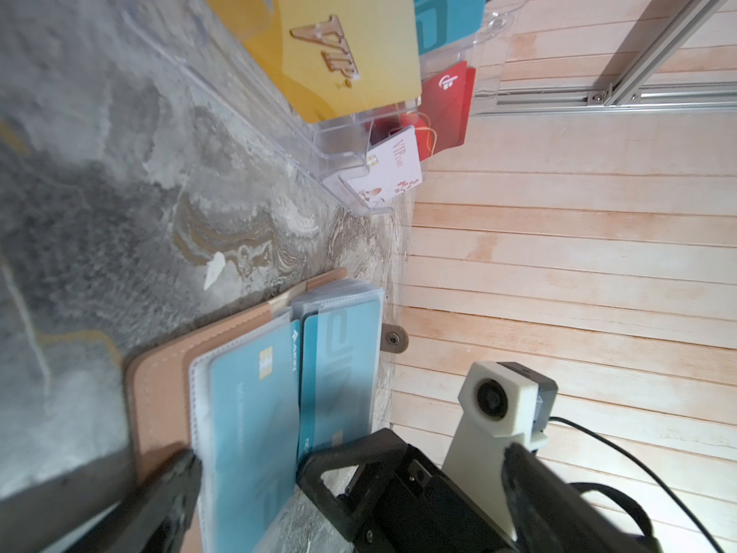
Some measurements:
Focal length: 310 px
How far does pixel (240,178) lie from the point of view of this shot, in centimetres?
roughly 10.9 centimeters
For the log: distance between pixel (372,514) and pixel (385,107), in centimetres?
roughly 22.8 centimeters
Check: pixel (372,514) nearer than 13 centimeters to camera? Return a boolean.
false
